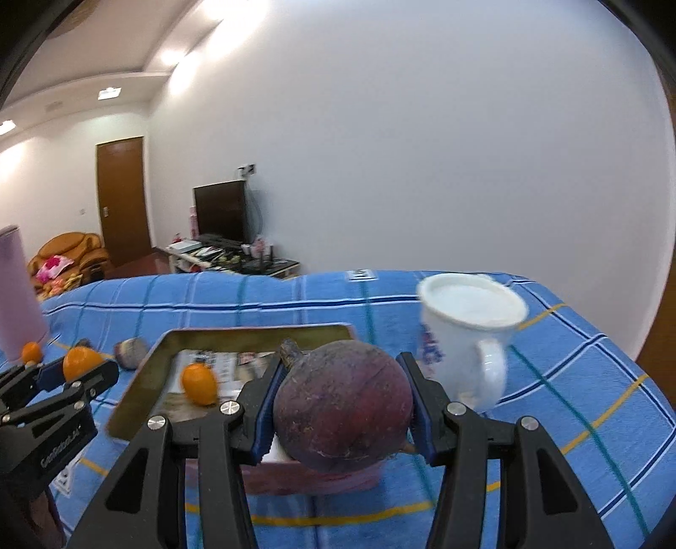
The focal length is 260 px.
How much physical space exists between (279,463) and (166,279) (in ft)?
1.07

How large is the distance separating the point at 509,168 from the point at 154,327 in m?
1.20

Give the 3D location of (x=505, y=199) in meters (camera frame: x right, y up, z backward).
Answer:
(0.677, 0.374, -0.857)

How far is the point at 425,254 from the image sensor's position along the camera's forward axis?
3.806 feet

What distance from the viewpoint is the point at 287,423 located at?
74 mm

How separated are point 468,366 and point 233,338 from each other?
0.23 meters

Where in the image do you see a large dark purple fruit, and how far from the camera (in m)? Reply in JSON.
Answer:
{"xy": [343, 406], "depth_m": 0.071}

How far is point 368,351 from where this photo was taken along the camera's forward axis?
0.275 ft

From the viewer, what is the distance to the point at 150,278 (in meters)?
0.32

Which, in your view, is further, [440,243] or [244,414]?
[440,243]

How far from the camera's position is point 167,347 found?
0.23m

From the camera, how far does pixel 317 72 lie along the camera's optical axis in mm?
1100

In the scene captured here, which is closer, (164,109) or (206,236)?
(206,236)

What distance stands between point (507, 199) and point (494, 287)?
2.972ft

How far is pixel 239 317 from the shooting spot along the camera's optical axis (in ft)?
0.96

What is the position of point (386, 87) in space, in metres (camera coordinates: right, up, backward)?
(0.221, 0.979, -0.952)

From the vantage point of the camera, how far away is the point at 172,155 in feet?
7.76

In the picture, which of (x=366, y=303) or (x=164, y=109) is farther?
(x=164, y=109)
